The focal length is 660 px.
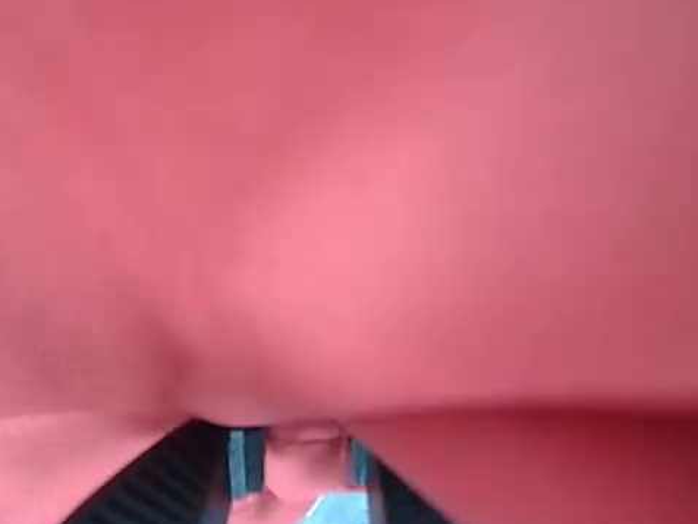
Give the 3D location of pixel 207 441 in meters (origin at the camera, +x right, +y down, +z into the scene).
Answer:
(-0.025, 0.031, 0.113)

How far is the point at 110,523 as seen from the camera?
0.090 metres

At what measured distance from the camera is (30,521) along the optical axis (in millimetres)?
137

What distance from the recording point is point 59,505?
5.39 inches

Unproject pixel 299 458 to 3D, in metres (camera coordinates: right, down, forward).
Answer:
(-0.010, 0.038, 0.127)

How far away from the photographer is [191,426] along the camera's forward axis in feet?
0.378

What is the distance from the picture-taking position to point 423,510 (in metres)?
0.095

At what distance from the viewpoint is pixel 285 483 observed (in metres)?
0.129

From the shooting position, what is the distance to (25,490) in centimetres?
13.3

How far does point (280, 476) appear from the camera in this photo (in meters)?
0.128

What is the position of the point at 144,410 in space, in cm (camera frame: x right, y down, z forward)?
(-4.0, 2.9, 12.7)

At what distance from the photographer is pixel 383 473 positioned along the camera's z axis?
105 mm
